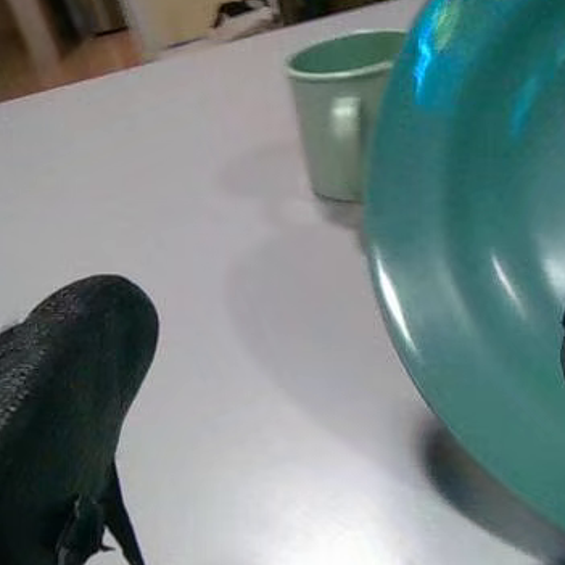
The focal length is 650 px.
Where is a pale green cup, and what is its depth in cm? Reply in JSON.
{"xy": [345, 102], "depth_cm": 32.3}
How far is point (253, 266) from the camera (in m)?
0.339
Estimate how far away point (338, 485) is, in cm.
22.1
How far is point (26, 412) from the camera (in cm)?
6.5
